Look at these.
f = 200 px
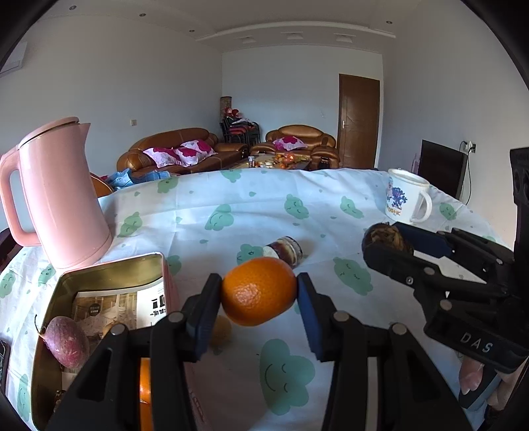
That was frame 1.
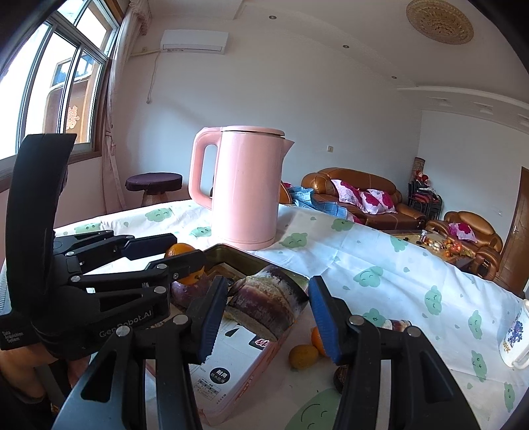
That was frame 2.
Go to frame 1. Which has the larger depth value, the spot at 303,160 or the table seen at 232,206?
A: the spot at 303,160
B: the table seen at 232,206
A
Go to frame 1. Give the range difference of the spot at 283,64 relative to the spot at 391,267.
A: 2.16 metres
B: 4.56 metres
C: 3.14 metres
C
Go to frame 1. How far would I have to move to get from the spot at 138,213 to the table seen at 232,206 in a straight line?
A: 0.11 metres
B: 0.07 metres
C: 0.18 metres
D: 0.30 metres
C
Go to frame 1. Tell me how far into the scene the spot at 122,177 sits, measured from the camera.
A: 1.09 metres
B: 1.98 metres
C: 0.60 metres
A
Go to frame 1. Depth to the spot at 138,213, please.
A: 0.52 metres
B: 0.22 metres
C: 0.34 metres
C
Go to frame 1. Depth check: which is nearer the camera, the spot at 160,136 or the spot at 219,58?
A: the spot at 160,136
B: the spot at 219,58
A
